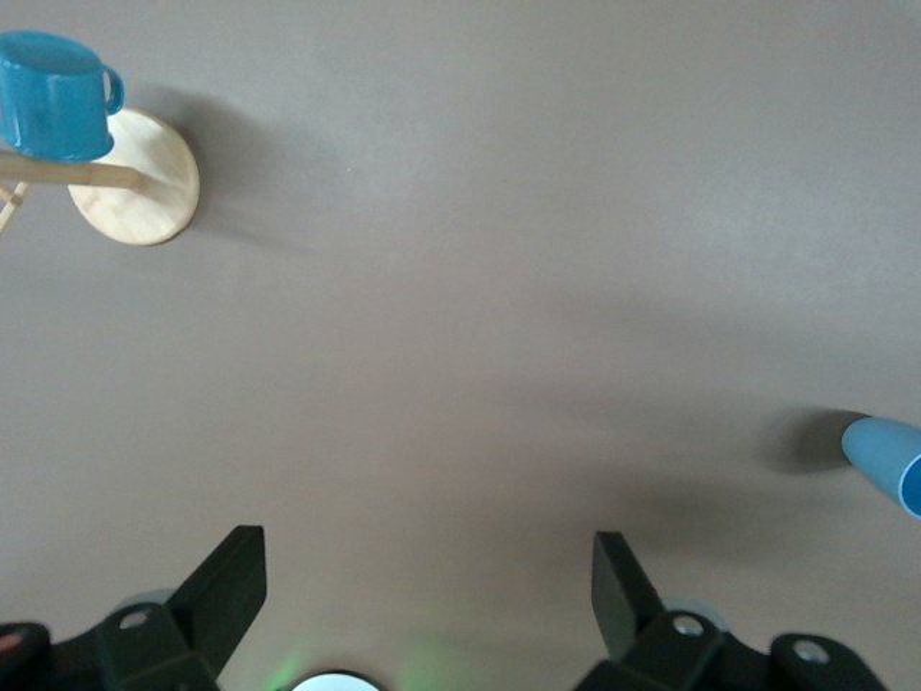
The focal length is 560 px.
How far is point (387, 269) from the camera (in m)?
0.581
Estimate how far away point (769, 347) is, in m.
0.591
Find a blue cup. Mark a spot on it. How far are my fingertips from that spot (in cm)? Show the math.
Where the fingertips would meet: pixel (430, 562), depth ~ 16.4 cm
Blue cup: pixel (55, 107), depth ~ 40.8 cm
Ahead = object depth - fingertip depth = 40.8 - 16.4 = 24.4 cm
Right of the fingertips ~ -29.2 cm
Down from the fingertips ~ -24.2 cm
Distance = sqrt(ahead**2 + right**2 + down**2) = sqrt(24.4**2 + (-29.2)**2 + (-24.2)**2) = 45.1 cm
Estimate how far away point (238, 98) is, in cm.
54.4
